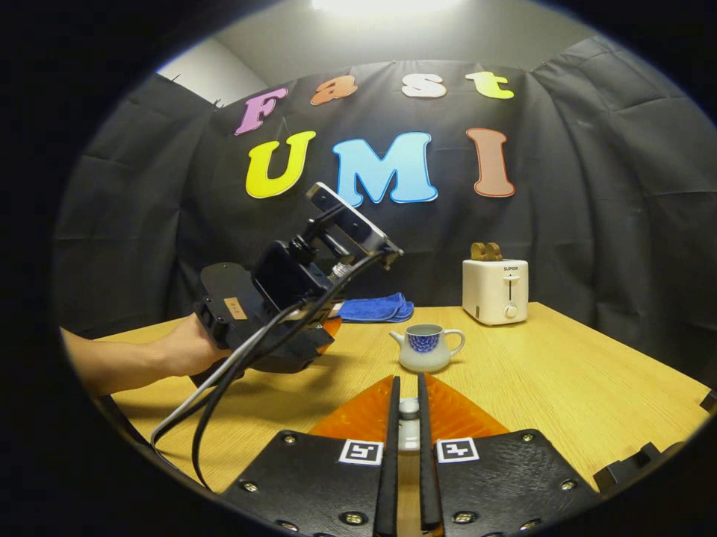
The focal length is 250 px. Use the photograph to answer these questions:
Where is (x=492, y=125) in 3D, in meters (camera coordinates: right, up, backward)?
(0.455, 0.614, -0.628)

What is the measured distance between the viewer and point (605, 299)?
0.408 meters

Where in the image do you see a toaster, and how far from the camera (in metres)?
(494, 290), 0.457 metres

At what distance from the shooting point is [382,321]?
0.607 m

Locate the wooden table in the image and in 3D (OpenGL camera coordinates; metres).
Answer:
(562, 387), at (0.251, -0.178, -0.185)

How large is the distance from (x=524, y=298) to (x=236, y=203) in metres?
1.053

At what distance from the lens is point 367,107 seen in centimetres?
75.2

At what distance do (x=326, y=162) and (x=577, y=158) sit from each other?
35.42 inches

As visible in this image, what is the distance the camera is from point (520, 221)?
2.083 ft

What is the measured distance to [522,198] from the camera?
0.628 metres

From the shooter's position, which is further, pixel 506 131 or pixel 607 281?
pixel 506 131

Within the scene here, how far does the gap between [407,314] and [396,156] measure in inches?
22.79

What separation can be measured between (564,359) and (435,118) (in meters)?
0.918

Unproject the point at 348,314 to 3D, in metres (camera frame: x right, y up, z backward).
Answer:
(-0.030, -0.143, -0.649)

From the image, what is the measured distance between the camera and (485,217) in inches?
26.19

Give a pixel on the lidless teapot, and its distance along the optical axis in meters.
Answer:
(426, 348), 0.317 meters

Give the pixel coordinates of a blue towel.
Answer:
[375,307]

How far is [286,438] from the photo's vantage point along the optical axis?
0.218ft

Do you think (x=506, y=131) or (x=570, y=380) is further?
(x=506, y=131)

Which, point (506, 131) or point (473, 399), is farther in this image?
point (506, 131)

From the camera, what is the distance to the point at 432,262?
2.346 feet
